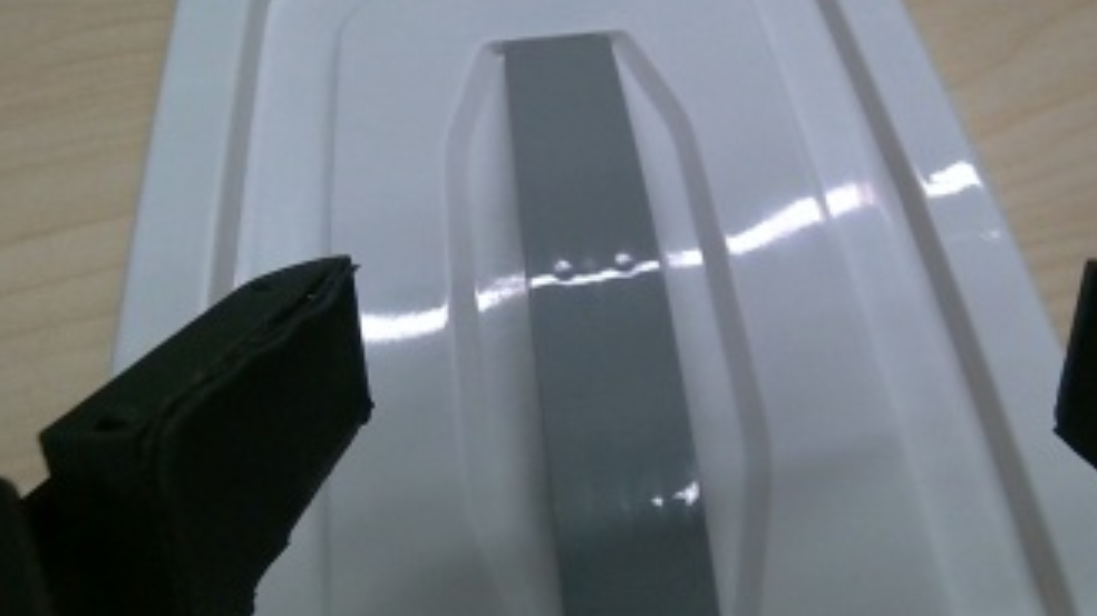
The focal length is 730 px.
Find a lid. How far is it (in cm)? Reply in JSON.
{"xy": [295, 98], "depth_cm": 16.8}
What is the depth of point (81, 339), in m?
0.140
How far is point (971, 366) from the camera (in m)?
0.147
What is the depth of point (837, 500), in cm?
13.5
